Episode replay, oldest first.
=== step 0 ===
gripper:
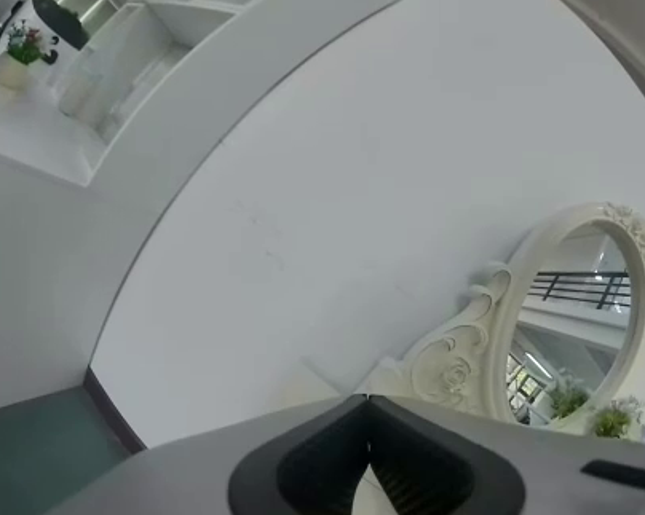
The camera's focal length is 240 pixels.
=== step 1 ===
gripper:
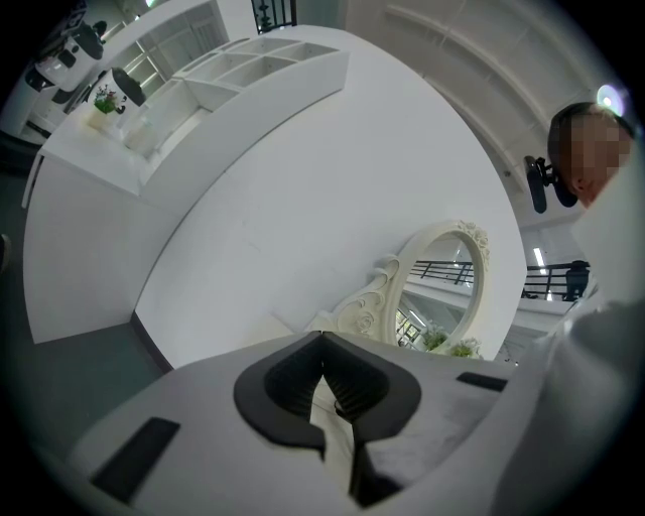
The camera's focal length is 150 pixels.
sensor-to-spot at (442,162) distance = 0.595 m.
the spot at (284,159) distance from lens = 0.579 m.
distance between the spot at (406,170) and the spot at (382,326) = 0.660 m.
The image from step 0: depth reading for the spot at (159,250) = 0.668 m.
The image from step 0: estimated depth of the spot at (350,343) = 0.512 m.
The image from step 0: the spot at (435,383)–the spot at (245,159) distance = 0.712 m.
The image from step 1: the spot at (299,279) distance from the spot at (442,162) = 0.923 m.
